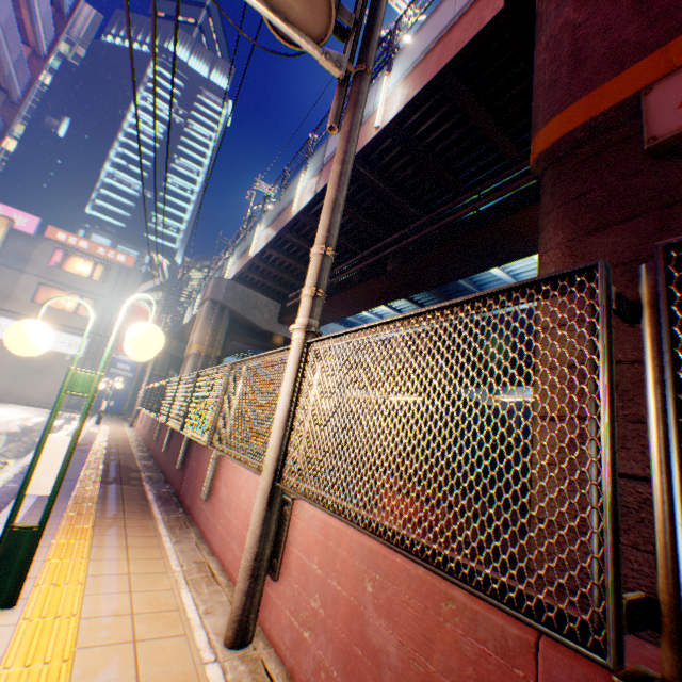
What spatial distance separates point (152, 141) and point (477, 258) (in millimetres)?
65964

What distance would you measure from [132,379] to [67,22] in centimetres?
2356

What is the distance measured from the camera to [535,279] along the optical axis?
1340mm

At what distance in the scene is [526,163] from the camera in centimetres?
855

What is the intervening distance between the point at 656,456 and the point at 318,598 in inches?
80.1

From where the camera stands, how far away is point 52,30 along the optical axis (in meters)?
18.0

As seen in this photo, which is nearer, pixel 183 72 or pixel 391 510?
pixel 391 510

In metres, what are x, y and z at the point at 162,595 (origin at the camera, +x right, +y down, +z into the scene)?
(-1.51, 2.15, 2.88)

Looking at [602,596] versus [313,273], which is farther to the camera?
[313,273]

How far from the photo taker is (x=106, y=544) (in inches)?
144

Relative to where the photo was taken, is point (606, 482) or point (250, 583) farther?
point (250, 583)

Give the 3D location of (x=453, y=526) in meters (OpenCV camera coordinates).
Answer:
(0.45, 0.74, 1.36)

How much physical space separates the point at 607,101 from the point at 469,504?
1269 centimetres

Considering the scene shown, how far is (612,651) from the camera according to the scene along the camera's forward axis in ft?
2.83

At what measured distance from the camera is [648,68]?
9.48 ft

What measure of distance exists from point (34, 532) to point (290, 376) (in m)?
2.13

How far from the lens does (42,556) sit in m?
3.14

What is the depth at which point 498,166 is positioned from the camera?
937 centimetres

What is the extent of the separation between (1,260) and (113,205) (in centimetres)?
3450

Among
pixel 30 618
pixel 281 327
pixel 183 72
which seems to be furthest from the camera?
pixel 183 72

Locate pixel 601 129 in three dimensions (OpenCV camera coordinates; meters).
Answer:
(2.39, -1.94, 3.13)

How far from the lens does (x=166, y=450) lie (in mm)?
8359

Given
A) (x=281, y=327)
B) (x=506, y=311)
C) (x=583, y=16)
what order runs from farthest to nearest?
1. (x=281, y=327)
2. (x=506, y=311)
3. (x=583, y=16)
